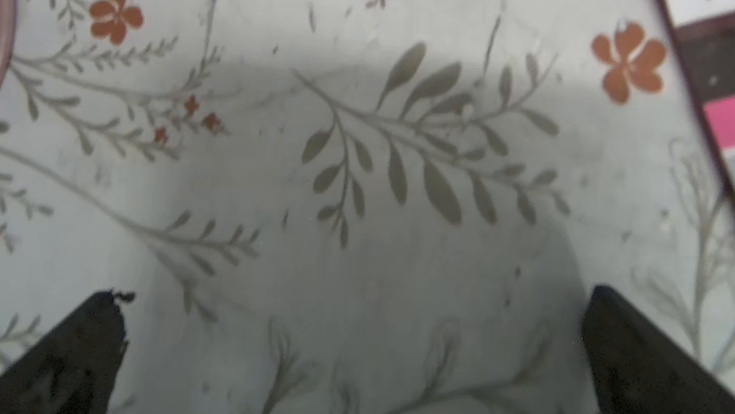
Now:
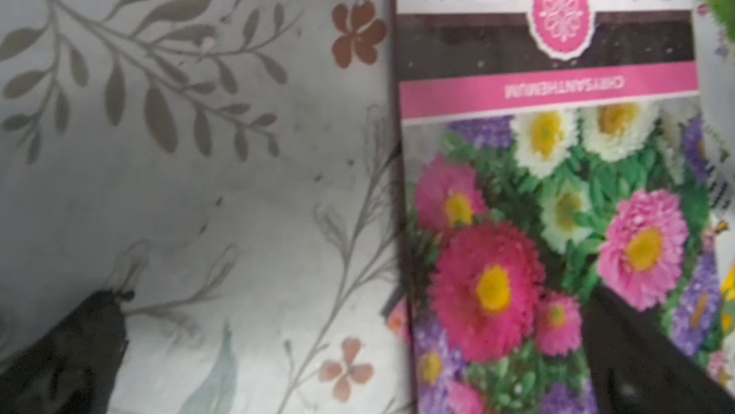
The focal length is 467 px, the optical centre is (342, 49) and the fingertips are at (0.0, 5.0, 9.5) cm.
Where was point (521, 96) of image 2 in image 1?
out of view
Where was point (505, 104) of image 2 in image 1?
out of view
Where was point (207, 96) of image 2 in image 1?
[479, 162]
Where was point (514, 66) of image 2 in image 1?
out of view
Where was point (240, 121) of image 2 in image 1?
[518, 183]
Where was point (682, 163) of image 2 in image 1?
out of view
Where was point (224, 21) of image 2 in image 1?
[478, 85]
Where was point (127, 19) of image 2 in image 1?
[392, 105]
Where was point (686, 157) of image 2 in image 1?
out of view
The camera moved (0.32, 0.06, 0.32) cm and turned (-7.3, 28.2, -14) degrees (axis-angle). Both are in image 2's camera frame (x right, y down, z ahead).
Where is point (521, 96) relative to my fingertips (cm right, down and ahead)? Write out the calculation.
Same point in image 1: out of view, so can't triangulate
Estimated depth ~ 13.6 cm
Right of the camera = (x - centre x) * depth / focal length = (521 - 342) * 13.6 / 467 = 5.2 cm
Down from the camera = (y - centre y) * depth / focal length = (96 - 49) * 13.6 / 467 = 1.4 cm
From the fingertips = (right, down, depth) - fingertips = (5.2, 1.4, 13.6) - (0.0, 5.0, 9.5) = (5.2, -3.6, 4.1) cm
Is that point where the fingertips would close? no
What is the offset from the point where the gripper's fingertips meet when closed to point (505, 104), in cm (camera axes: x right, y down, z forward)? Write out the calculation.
Same point in image 1: out of view, so can't triangulate
Estimated depth ~ 13.3 cm
Right of the camera ~ 4.6 cm
Down from the camera ~ 1.4 cm
From the fingertips = (right, down, depth) - fingertips = (4.6, 1.4, 13.3) - (0.0, 5.0, 9.5) = (4.6, -3.6, 3.8) cm
Is that point where the fingertips would close? no
